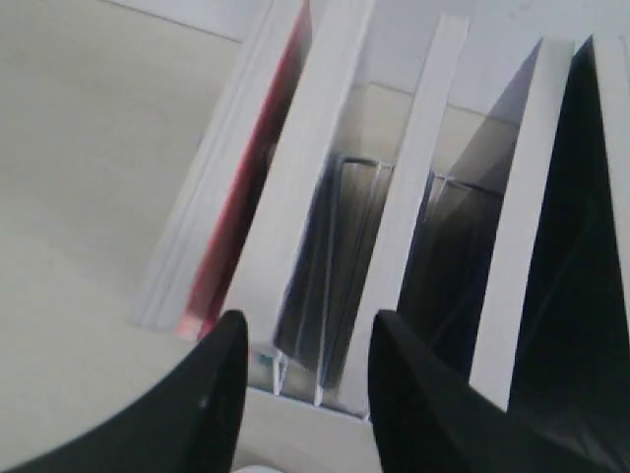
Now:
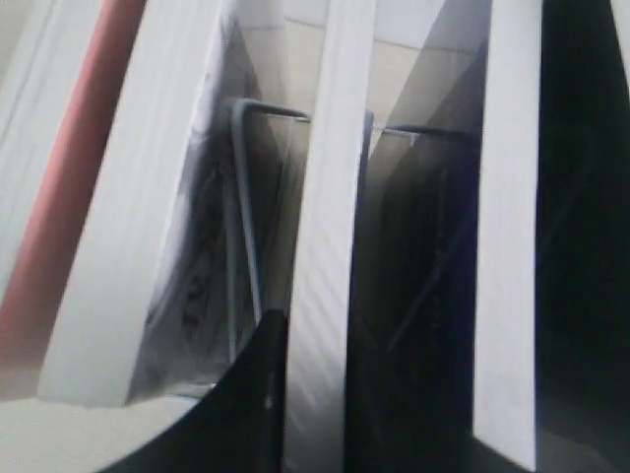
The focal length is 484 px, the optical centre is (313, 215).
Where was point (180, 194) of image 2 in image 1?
[306, 222]
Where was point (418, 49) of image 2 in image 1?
[482, 115]
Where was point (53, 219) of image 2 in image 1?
[224, 230]
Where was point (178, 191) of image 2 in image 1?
[306, 220]
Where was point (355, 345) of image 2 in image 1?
on the gripper
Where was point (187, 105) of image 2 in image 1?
[316, 166]
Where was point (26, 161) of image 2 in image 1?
[214, 192]
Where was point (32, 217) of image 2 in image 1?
[216, 227]
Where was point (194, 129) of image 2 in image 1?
[319, 181]
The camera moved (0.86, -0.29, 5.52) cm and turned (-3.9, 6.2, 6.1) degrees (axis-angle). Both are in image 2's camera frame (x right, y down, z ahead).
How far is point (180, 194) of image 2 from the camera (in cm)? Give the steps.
In image 1: (306, 222)
Lens distortion: small
With the camera's turn undone = (306, 222) rotated by (3.9, -6.2, -6.1) degrees = (252, 193)
Shift in x = 252 − 180 = 72 px
Pixels from centre = 252 − 313 = -61 px
Depth = (focal length × move right − pixels from centre × move ahead) ÷ shift = (484 × 0.86 − (-61) × 5.52) ÷ 72 = (416.24 − (-336.72)) ÷ 72 = 752.96 ÷ 72 = 10.5 cm
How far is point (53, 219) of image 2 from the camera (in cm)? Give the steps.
In image 1: (224, 230)
Lens distortion: small
With the camera's turn undone = (224, 230) rotated by (3.9, -6.2, -6.1) degrees = (169, 209)
Shift in x = 169 − 53 = 116 px
Pixels from centre = 169 − 313 = -144 px
Depth = (focal length × move right − pixels from centre × move ahead) ÷ shift = (484 × 0.86 − (-144) × 5.52) ÷ 116 = (416.24 − (-794.88)) ÷ 116 = 1211.12 ÷ 116 = 10.4 cm
